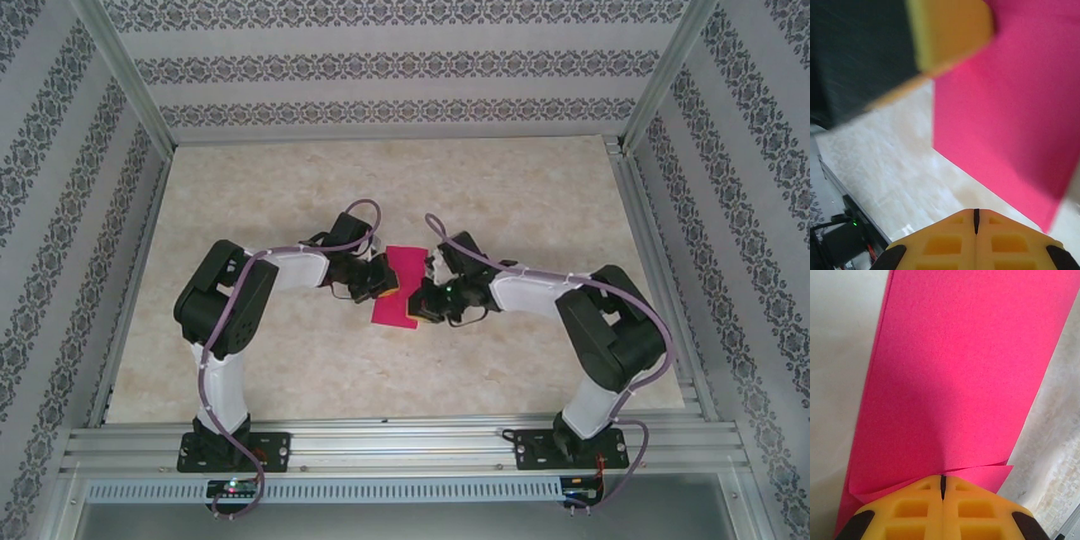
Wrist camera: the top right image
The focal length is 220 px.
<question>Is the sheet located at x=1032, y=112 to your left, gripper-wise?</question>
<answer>No</answer>
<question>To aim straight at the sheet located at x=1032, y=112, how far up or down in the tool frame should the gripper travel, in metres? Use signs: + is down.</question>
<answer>-0.040</answer>
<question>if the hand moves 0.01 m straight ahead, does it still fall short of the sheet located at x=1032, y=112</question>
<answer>Yes</answer>
